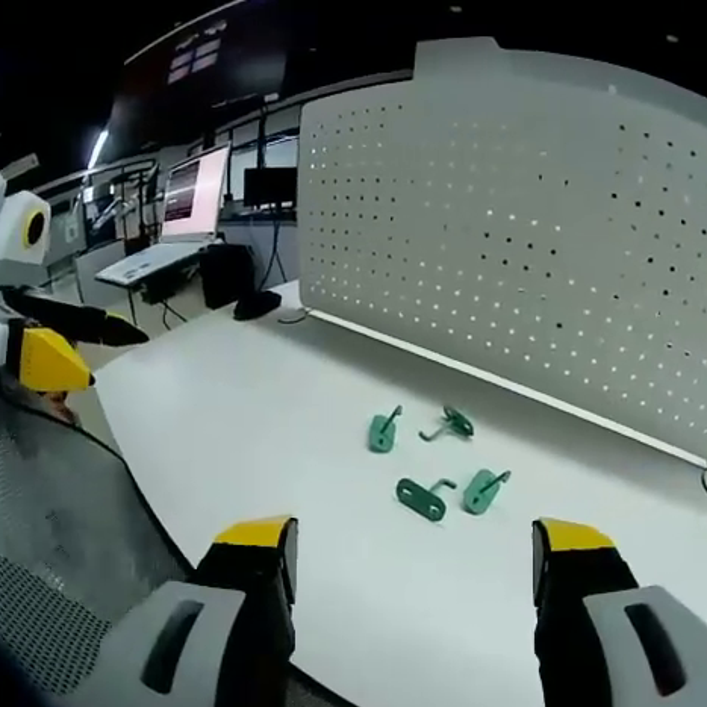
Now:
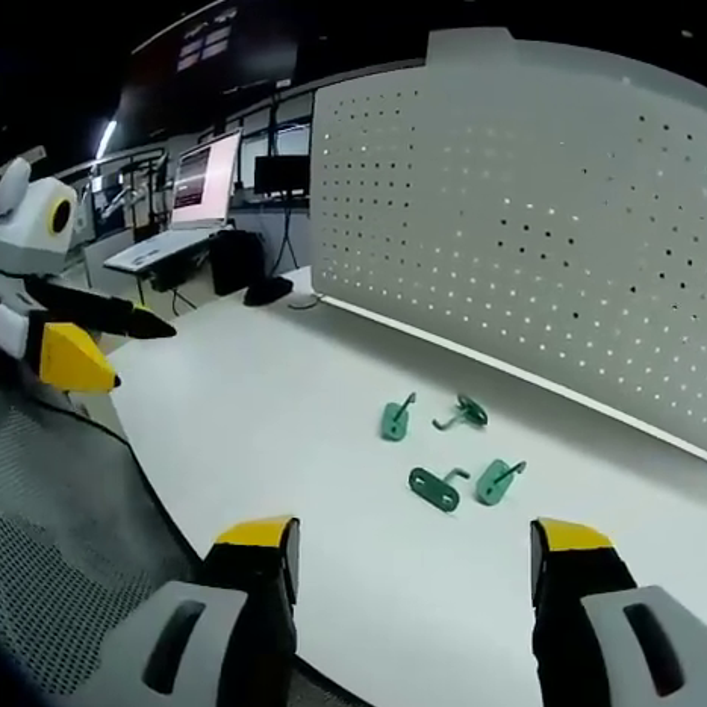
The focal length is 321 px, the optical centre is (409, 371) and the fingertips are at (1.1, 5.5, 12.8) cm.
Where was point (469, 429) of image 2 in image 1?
[455, 440]
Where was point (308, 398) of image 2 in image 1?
[296, 412]
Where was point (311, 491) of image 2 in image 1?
[300, 501]
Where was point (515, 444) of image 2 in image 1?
[501, 453]
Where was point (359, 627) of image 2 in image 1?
[353, 636]
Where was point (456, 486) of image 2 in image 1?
[443, 496]
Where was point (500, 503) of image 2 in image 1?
[486, 512]
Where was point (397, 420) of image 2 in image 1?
[384, 432]
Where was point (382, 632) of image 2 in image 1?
[375, 640]
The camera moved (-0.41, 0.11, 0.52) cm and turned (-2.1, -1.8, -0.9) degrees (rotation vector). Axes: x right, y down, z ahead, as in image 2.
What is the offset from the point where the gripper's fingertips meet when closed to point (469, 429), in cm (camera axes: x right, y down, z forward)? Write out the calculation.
Same point in image 1: (455, 440)
Lens distortion: small
Corrected for the turn = (455, 440) rotated by (2.1, 1.8, 0.9) degrees = (464, 429)
Disparity in x = 464 - 469 = -5 px, too small to triangulate
Depth by eye ~ 30.5 cm
Right of the camera = (x - centre x) * depth / focal length = (469 - 409) * 30.5 / 321 = 5.7 cm
Down from the camera = (y - centre y) * depth / focal length = (429 - 371) * 30.5 / 321 = 5.5 cm
From the fingertips = (right, down, depth) - fingertips = (5.7, 5.5, 30.5) - (1.1, 5.5, 12.8) = (4.6, 0.0, 17.7) cm
Between the fingers? no
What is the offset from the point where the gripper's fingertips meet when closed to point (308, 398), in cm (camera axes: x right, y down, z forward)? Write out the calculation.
Same point in image 1: (296, 412)
Lens distortion: small
Corrected for the turn = (296, 412) rotated by (2.1, 1.8, 0.9) degrees = (307, 398)
Disparity in x = 307 - 308 = -1 px, too small to triangulate
Depth by eye ~ 32.5 cm
Right of the camera ~ -10.7 cm
Down from the camera ~ 2.8 cm
From the fingertips = (right, down, depth) - fingertips = (-10.7, 2.8, 32.5) - (1.1, 5.5, 12.8) = (-11.8, -2.7, 19.7) cm
Between the fingers? no
